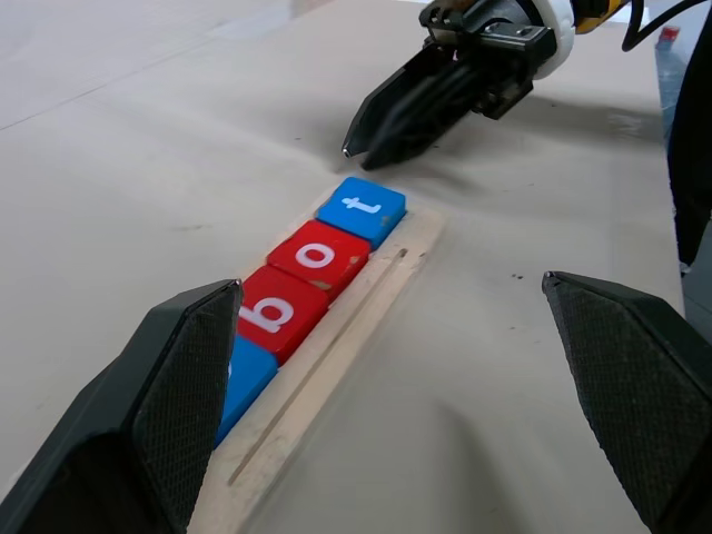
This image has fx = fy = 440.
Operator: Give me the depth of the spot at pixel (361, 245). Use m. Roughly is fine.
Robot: approximately 0.18 meters
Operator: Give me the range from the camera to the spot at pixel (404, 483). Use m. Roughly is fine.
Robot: approximately 0.12 meters
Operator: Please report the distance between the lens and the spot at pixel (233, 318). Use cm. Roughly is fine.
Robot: approximately 10 centimeters
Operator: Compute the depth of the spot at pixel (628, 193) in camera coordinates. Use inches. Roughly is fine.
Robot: approximately 9 inches
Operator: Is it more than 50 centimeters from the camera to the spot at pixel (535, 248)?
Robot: no
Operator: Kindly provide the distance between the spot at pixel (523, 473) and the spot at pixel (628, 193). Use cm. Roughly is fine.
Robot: approximately 17 centimeters
